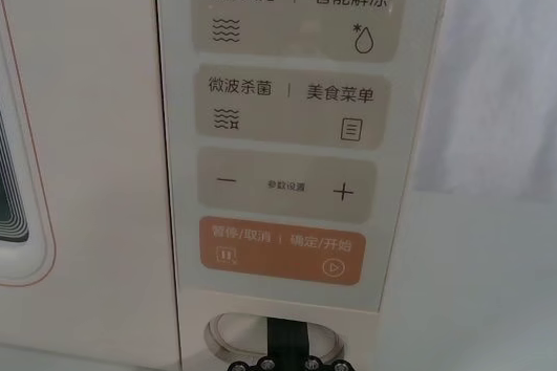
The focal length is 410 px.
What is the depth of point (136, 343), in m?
0.181
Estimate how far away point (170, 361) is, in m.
0.183
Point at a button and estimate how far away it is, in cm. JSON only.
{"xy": [236, 330], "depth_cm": 16.9}
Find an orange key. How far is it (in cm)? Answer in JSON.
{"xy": [282, 249], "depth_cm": 14.6}
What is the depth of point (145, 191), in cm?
14.4
